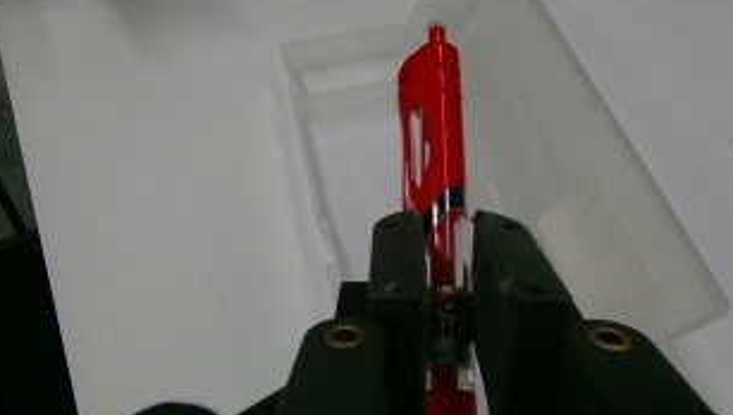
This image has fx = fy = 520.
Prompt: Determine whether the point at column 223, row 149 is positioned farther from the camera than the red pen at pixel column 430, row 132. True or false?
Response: True.

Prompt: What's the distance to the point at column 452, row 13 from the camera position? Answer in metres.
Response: ~0.265 m.

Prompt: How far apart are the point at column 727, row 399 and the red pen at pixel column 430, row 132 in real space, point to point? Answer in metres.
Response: ~0.186 m.

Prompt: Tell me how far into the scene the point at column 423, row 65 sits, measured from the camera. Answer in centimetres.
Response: ~11.7 cm.

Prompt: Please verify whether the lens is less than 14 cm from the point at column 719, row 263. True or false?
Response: False.

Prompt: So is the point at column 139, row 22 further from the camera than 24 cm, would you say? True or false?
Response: True.

